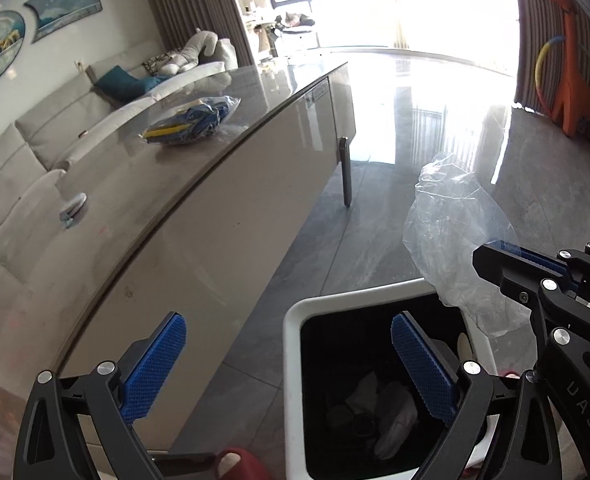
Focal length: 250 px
Q1. What depth does the camera see point <394, 42> at, in m? No need to be exact.
A1. Seen from the camera, point <394, 42> lies at a depth of 2.6 metres.

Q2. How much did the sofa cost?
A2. The photo can't tell us that.

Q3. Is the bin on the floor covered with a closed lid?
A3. No, it's open.

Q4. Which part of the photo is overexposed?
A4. The top of the photo, toward the right, is washed out by bright light.

Q5. What's the depth to point <331, 210>, in m? No need to be exact.
A5. From the lens, point <331, 210> is about 0.8 metres away.

